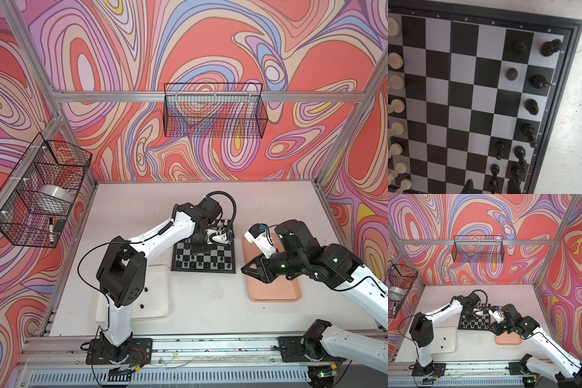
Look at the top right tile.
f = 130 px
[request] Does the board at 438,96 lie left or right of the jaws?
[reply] Measured against the claw, the board at 438,96 lies left.
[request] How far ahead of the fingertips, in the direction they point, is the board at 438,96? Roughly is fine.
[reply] The along-axis distance from the fingertips to the board at 438,96 works out to 3 inches.
